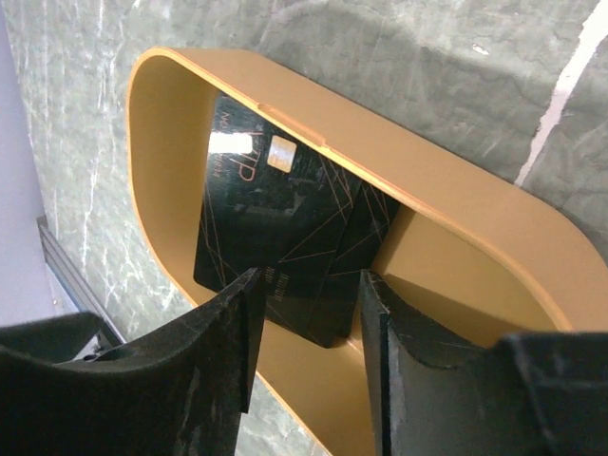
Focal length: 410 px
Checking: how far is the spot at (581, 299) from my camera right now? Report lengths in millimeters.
around 81 millimeters
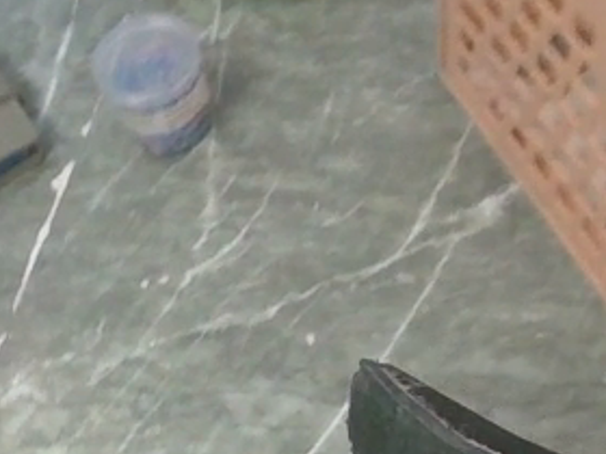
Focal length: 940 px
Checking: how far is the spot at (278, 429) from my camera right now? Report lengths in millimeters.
around 440 millimeters
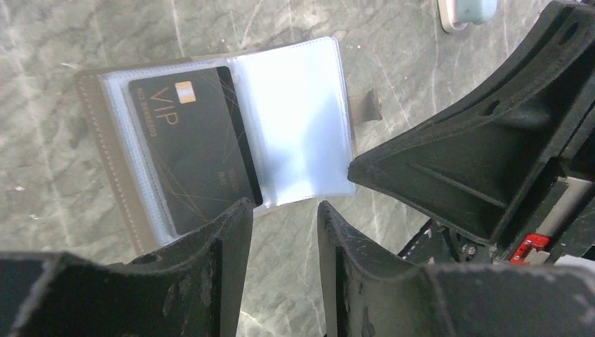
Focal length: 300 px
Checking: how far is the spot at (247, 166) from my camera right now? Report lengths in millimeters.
around 183 millimeters
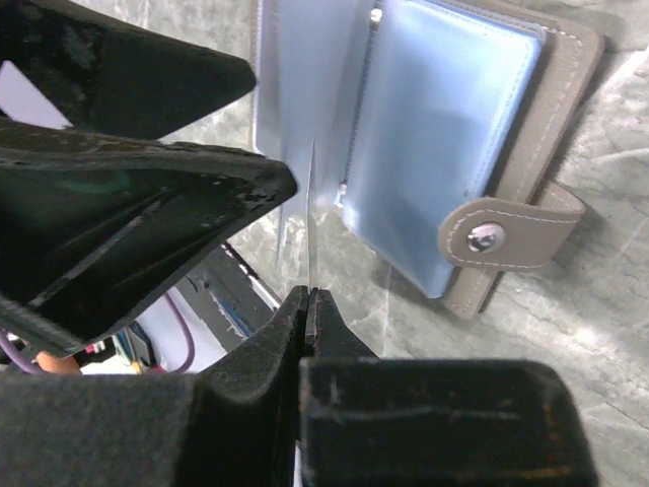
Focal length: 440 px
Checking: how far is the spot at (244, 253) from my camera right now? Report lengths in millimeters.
around 323 millimeters
